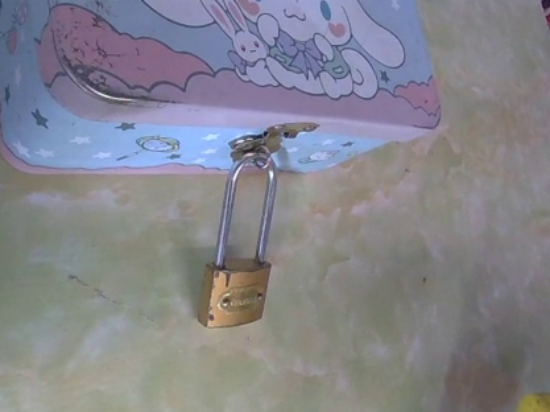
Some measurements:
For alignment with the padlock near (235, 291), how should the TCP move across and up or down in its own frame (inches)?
left 0.3, down 2.2
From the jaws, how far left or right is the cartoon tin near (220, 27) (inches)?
left 0.4
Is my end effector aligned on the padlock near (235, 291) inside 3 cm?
no
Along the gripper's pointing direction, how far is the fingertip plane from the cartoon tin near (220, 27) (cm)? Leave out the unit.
10.3
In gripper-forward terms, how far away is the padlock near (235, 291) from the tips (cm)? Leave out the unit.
10.3
